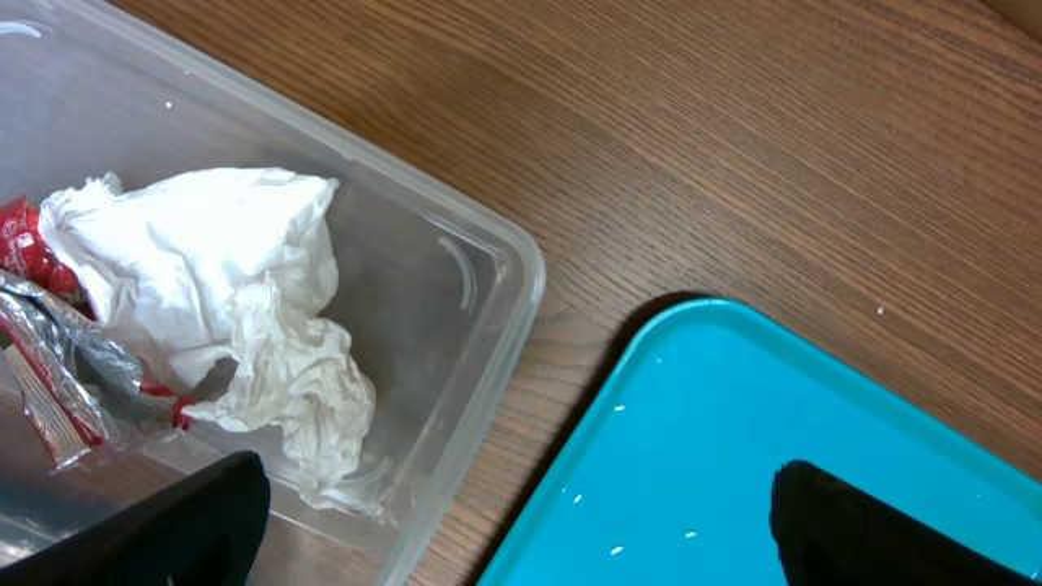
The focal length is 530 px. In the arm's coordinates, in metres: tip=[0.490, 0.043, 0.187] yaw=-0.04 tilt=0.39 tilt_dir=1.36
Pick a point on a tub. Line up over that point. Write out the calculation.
Tub: pixel (490, 310)
Where the gripper would land: (501, 371)
Gap right in the image ≈ -0.003 m
Gap up in the image ≈ 0.012 m
Image right, in the arm's axes = (cos(yaw), sin(yaw)) = (cos(-0.04), sin(-0.04)) = (0.999, -0.040)
Image up, in the arm's axes = (-sin(yaw), cos(yaw)) = (0.040, 0.999)
Move = gap right × image right + gap up × image up = -0.003 × (0.999, -0.040) + 0.012 × (0.040, 0.999) = (-0.003, 0.012) m
New position = tip + move = (0.490, 0.043) + (-0.003, 0.012) = (0.487, 0.055) m
Distance to move = √((-0.003)² + 0.012²) = 0.012 m
Already lined up (within 0.02 m)? 0.012 < 0.02, so yes
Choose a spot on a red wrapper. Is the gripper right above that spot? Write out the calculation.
Red wrapper: pixel (25, 244)
Where the gripper would land: (501, 371)
Gap right in the image ≈ -0.208 m
Gap up in the image ≈ 0.044 m
Image right, in the arm's axes = (cos(yaw), sin(yaw)) = (cos(-0.04), sin(-0.04)) = (0.999, -0.040)
Image up, in the arm's axes = (-sin(yaw), cos(yaw)) = (0.040, 0.999)
Move = gap right × image right + gap up × image up = -0.208 × (0.999, -0.040) + 0.044 × (0.040, 0.999) = (-0.206, 0.052) m
New position = tip + move = (0.490, 0.043) + (-0.206, 0.052) = (0.284, 0.095) m
Distance to move = √((-0.206)² + 0.052²) = 0.212 m
Lined up (within 0.02 m)? 0.212 ≥ 0.02, so no
